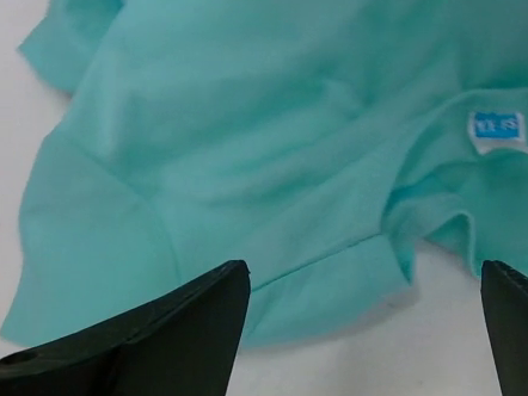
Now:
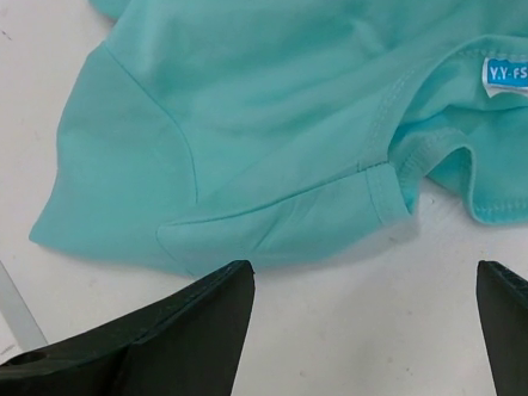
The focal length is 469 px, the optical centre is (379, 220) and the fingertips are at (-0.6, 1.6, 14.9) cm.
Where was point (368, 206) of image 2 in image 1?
[364, 281]
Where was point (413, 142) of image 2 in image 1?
[406, 210]
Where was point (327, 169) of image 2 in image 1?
[317, 246]
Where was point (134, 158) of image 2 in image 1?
[106, 240]
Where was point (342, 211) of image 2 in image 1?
[337, 288]
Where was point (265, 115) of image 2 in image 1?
[243, 184]
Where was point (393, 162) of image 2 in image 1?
[386, 233]
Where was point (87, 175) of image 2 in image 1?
[57, 262]
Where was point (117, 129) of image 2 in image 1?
[84, 213]
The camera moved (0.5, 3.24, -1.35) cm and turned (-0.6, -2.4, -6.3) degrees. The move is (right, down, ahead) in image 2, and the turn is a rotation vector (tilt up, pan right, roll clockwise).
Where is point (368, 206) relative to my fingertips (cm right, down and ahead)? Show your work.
Same point in image 1: (364, 281)
Lens distortion: small
Without the rotation = (364, 281) rotated by (0.6, 2.4, 6.3) degrees = (377, 275)
Disparity in y = 275 - 206 = 69 px
Pixels from centre = 275 - 220 = 55 px
Depth = (focal length * move down - pixels from centre * move ahead) / disparity = (469 * 3.24 - 55 * (-1.35)) / 69 = (1519.56 - (-74.25)) / 69 = 1593.81 / 69 = 23.1 cm
Right of the camera = (x - centre x) * depth / focal length = (368 - 379) * 23.1 / 469 = -0.5 cm
Down from the camera = (y - centre y) * depth / focal length = (206 - 220) * 23.1 / 469 = -0.7 cm
From the fingertips = (right, down, depth) - fingertips = (-0.5, -0.7, 23.1) - (-0.6, 1.6, 14.9) = (0.1, -2.3, 8.2) cm
Would the fingertips close on that exact spot? no
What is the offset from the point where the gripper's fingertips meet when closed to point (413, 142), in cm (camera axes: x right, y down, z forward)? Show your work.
Same point in image 1: (406, 210)
Lens distortion: small
Without the rotation = (406, 210) rotated by (0.6, 2.4, 6.3) degrees = (427, 209)
Disparity in y = 209 - 142 = 67 px
Pixels from centre = 209 - 220 = -11 px
Depth = (focal length * move down - pixels from centre * move ahead) / disparity = (469 * 3.24 - (-11) * (-1.35)) / 67 = (1519.56 - 14.85) / 67 = 1504.71 / 67 = 22.5 cm
Right of the camera = (x - centre x) * depth / focal length = (413 - 379) * 22.5 / 469 = 1.6 cm
Down from the camera = (y - centre y) * depth / focal length = (142 - 220) * 22.5 / 469 = -3.7 cm
From the fingertips = (right, down, depth) - fingertips = (1.6, -3.7, 22.5) - (-0.6, 1.6, 14.9) = (2.2, -5.3, 7.6) cm
Would the fingertips close on that exact spot? no
